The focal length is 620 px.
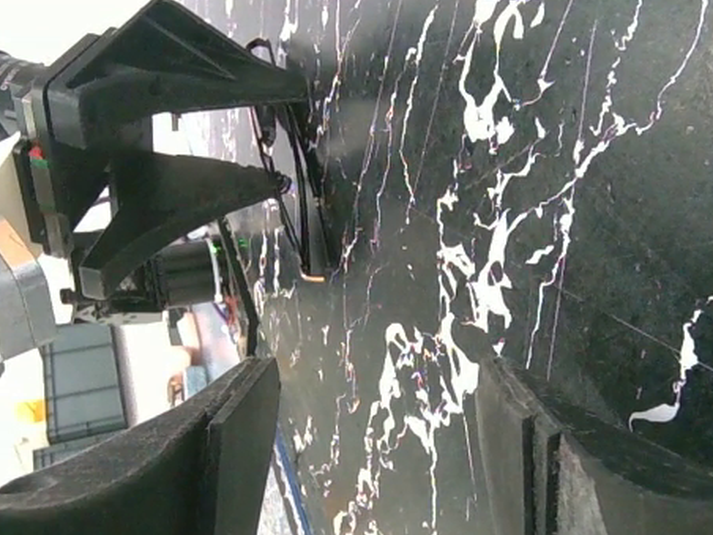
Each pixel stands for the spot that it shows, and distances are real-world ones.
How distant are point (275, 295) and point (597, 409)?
0.332 metres

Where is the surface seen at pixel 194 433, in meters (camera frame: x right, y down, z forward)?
(-0.025, 0.026, 0.098)

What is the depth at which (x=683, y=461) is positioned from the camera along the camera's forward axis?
0.076 m

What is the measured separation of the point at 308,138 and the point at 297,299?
0.112 metres

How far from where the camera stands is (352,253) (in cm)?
29.3

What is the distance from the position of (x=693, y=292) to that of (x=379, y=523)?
0.779ft

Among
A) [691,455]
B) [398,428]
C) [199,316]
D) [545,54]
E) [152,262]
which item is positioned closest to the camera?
[691,455]

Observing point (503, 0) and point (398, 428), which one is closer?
point (503, 0)

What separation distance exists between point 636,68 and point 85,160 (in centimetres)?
22.8

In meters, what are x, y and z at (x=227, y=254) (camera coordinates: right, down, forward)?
(-0.122, -0.012, 0.602)

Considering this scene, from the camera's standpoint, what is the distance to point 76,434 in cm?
254.8

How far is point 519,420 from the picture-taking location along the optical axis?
111 mm

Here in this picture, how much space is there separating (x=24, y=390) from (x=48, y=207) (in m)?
2.767

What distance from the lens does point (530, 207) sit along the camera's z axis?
16.3 centimetres

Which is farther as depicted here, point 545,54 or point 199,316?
point 199,316

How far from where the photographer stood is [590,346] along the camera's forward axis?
0.485 feet

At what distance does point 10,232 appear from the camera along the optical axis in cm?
22.8

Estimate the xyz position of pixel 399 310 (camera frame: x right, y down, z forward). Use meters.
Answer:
(0.018, 0.017, 0.253)

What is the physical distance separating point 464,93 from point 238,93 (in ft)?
0.441

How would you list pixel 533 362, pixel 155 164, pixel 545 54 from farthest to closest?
pixel 155 164 > pixel 533 362 > pixel 545 54

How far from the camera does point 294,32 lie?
33.2 centimetres

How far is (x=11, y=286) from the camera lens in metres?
0.220

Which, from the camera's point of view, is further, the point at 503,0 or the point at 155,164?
the point at 155,164
